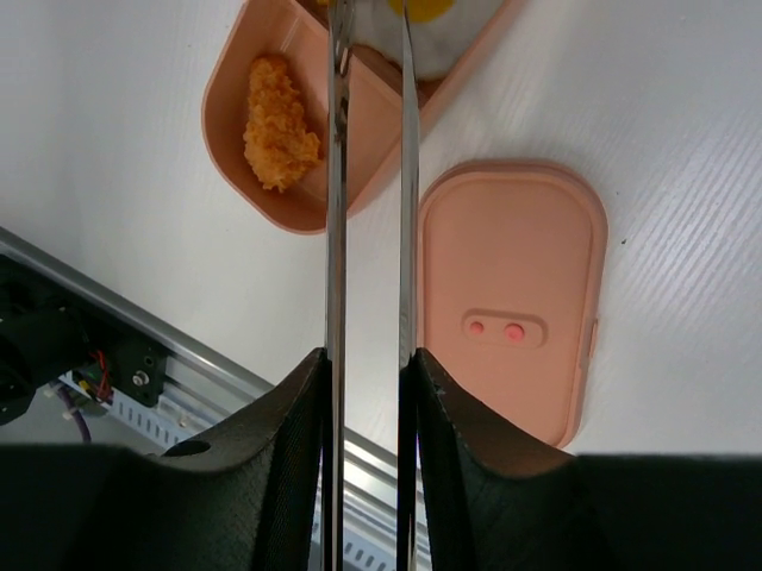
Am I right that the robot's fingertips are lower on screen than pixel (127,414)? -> no
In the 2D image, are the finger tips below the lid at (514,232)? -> yes
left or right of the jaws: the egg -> right
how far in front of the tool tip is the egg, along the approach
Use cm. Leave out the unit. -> 15.9
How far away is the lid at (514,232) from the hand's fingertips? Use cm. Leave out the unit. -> 13.4
